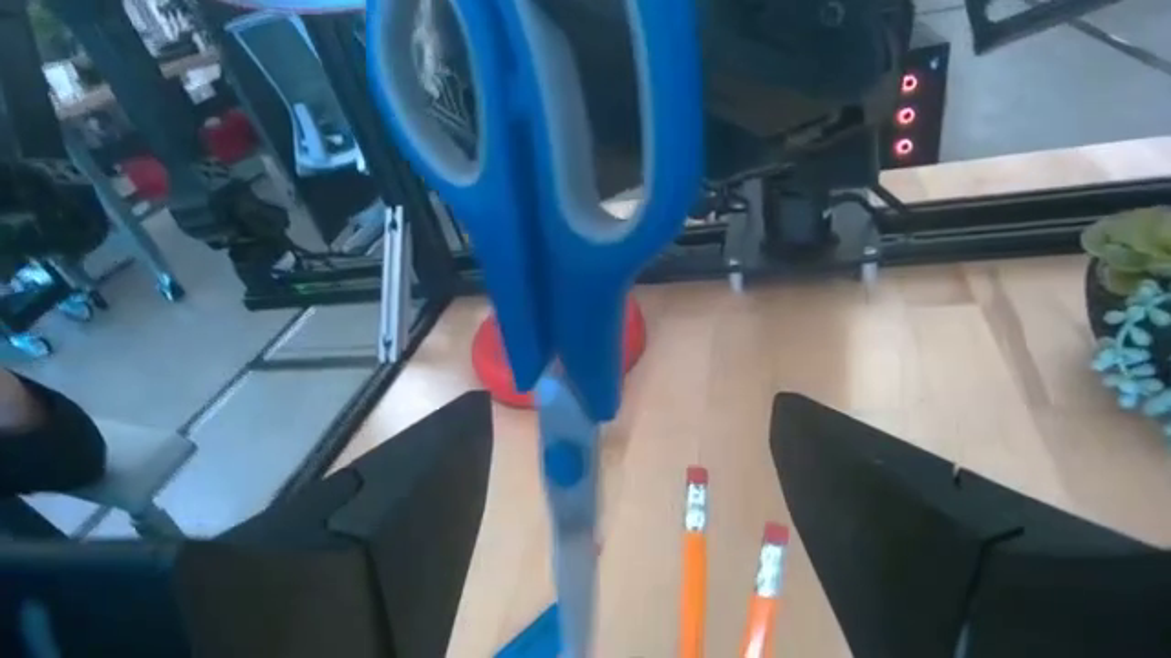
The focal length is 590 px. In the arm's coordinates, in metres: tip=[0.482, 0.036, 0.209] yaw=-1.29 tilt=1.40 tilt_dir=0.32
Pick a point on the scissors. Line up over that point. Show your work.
Scissors: at (533, 183)
Where the gripper would land: (641, 427)
Error right in the image: about -0.009 m
Error up in the image: about 0.013 m
Image right, in the arm's axes = (cos(yaw), sin(yaw)) = (cos(-1.29), sin(-1.29)) = (0.277, -0.961)
Image up, in the arm's axes = (-sin(yaw), cos(yaw)) = (0.961, 0.277)
Move = error right * image right + error up * image up = -0.009 * (0.277, -0.961) + 0.013 * (0.961, 0.277) = (0.010, 0.012) m
Goal = tip + move = (0.482, 0.036) + (0.010, 0.012) = (0.492, 0.048) m
Length of the move = sqrt(0.010^2 + 0.012^2) = 0.016 m
Lined up before moving (within 0.02 m)? 0.016 < 0.02, so yes
